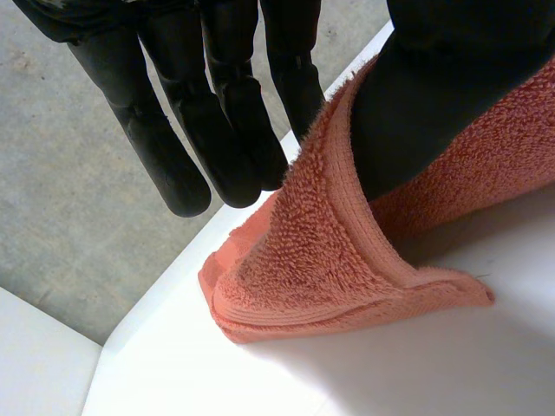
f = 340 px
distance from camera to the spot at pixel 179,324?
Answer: 0.422 meters
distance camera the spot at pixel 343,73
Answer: 0.716 meters
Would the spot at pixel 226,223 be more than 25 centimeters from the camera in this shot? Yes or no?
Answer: yes
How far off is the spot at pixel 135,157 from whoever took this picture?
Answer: 0.630 meters
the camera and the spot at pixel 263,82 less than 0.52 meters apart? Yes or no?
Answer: no
